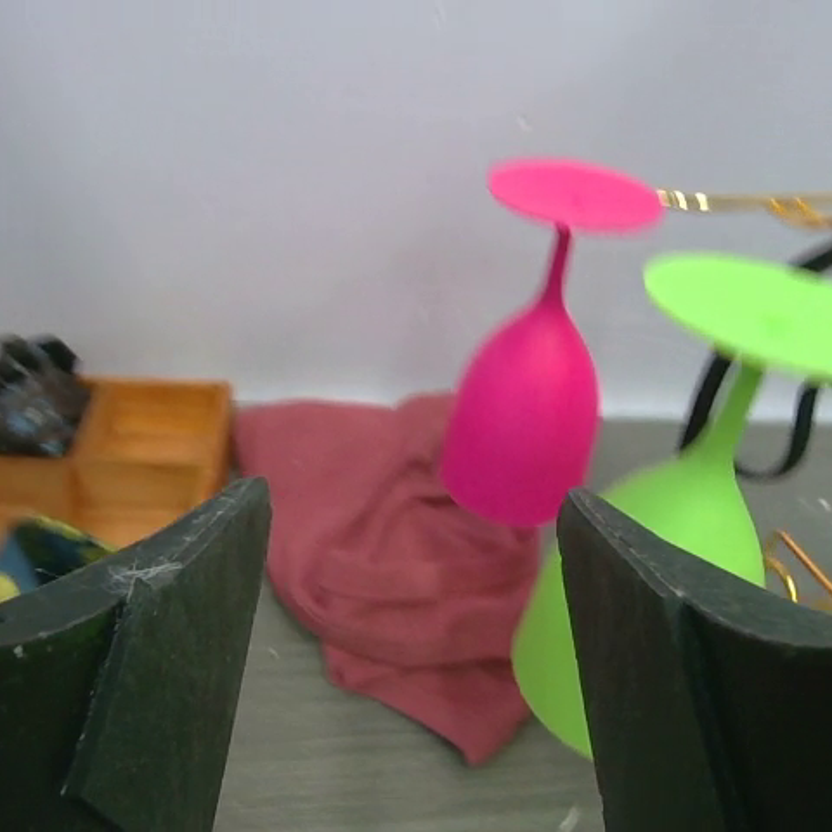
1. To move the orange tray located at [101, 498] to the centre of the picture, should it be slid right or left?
right
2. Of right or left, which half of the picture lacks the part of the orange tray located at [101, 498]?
right
